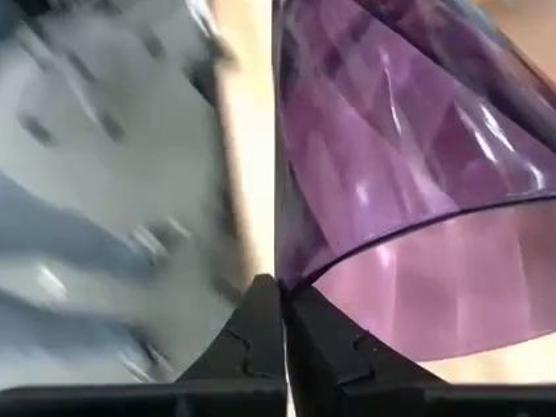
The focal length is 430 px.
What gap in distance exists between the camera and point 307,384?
8.3 cm

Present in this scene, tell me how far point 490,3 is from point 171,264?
118.6 cm

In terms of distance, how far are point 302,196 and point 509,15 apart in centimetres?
37.9

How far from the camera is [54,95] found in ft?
5.715

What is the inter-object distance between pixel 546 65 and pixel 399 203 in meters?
0.356

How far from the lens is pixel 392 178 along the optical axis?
3.78 inches

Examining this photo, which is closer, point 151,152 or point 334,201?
point 334,201

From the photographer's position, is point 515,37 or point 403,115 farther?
point 515,37

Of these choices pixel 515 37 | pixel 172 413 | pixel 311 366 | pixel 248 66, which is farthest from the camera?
pixel 248 66

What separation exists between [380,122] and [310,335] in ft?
0.178

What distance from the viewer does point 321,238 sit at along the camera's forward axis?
0.315 feet

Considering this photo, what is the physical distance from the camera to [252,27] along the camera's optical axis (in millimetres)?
525

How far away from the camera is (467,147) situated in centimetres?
9.4

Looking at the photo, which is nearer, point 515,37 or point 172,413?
point 172,413

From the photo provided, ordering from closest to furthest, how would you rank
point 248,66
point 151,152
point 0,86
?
point 248,66 < point 151,152 < point 0,86

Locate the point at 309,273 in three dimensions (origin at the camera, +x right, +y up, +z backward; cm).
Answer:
(0.7, -1.4, -9.5)

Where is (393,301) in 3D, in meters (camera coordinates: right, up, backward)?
(0.039, -0.031, -0.147)

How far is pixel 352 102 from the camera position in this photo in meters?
0.111

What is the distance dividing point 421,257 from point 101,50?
74.62 inches

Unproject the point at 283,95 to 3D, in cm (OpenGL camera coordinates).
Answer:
(0.2, 3.3, -12.9)

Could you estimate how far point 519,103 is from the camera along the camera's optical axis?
99mm

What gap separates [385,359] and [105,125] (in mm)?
1747

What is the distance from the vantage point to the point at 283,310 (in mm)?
91
